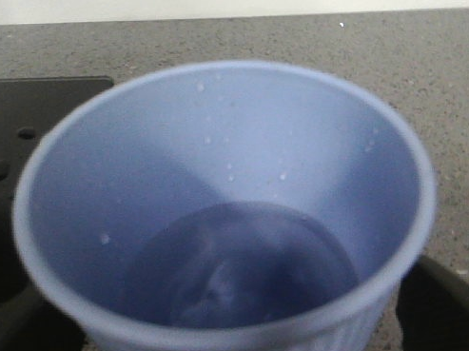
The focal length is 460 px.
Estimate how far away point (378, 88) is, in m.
0.320
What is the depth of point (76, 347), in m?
0.106
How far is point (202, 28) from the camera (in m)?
0.401
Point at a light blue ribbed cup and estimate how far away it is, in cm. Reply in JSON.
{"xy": [135, 161], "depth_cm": 12.9}
